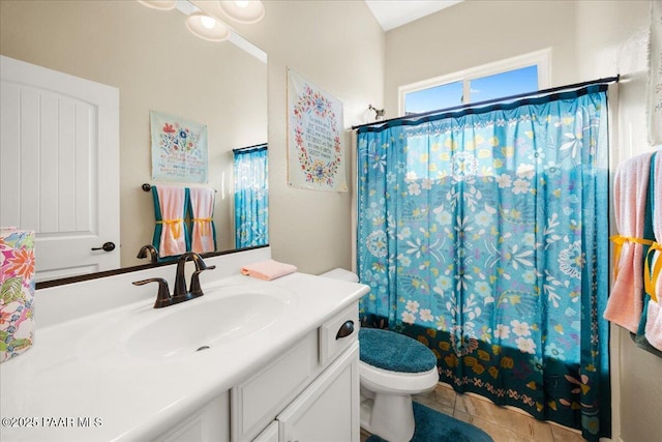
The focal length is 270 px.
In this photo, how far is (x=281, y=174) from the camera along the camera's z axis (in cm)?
141

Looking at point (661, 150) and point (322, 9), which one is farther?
point (322, 9)

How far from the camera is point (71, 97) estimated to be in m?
0.74

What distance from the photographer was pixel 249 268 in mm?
1140

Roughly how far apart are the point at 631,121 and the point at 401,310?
1482 mm

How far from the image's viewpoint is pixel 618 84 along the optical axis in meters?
1.27

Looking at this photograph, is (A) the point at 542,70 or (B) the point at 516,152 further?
(A) the point at 542,70

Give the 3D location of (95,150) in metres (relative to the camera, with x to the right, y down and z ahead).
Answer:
(-0.69, -0.21, 0.78)

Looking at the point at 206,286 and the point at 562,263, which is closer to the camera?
the point at 206,286

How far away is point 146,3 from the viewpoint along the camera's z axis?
35.2 inches

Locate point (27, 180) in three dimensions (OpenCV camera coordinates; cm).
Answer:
(-76, -10, 67)

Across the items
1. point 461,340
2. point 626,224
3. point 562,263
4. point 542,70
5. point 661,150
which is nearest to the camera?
point 661,150

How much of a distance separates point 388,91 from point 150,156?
2188 millimetres

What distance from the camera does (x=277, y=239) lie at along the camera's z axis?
1.39 metres

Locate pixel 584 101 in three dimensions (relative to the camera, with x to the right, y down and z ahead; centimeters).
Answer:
(127, -59, 132)

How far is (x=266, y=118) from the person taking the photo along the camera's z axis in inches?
51.4

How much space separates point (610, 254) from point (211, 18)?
2.09m

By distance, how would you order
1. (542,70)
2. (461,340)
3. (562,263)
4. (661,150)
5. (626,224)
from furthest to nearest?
(542,70)
(461,340)
(562,263)
(626,224)
(661,150)

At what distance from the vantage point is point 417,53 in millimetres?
2336

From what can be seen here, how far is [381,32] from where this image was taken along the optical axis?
2438 millimetres

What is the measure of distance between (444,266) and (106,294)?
5.38ft

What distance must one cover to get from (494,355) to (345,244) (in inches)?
44.7

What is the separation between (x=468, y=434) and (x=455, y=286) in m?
0.75
